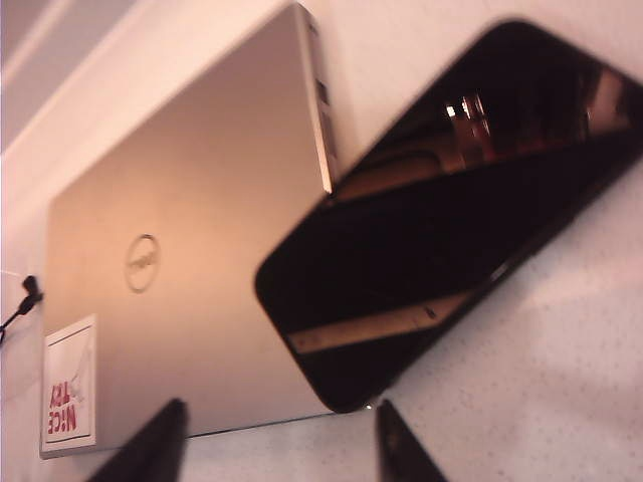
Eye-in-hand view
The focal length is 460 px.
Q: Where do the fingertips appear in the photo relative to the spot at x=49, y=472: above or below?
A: In the photo, the fingertips are above the spot at x=49, y=472.
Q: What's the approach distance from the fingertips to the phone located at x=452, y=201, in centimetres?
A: Close to 10.1cm.
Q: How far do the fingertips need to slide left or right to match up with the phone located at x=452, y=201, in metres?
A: Just about 0.056m to the right.
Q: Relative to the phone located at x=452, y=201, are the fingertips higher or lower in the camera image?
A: In the camera image, the fingertips appear lower than the phone located at x=452, y=201.
